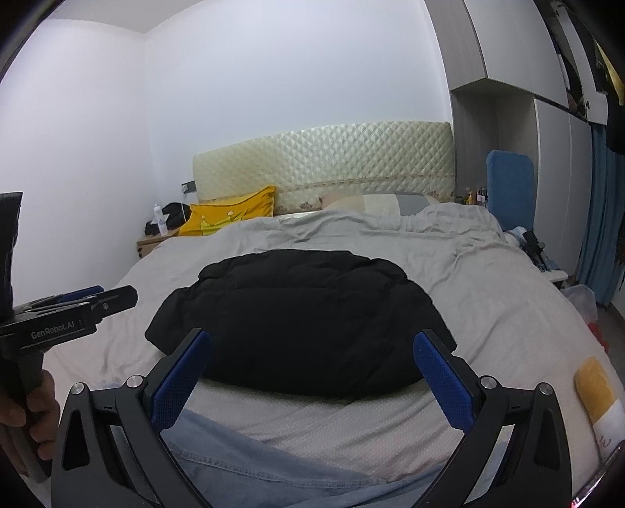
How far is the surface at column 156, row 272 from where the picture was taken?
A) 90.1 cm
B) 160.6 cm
A
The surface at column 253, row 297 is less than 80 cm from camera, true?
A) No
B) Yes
B
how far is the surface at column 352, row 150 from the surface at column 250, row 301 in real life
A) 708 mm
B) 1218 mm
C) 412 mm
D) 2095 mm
B
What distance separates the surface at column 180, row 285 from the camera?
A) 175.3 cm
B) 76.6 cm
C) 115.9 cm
B
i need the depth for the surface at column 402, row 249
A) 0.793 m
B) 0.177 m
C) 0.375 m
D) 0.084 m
A
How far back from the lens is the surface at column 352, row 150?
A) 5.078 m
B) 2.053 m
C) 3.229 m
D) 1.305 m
D
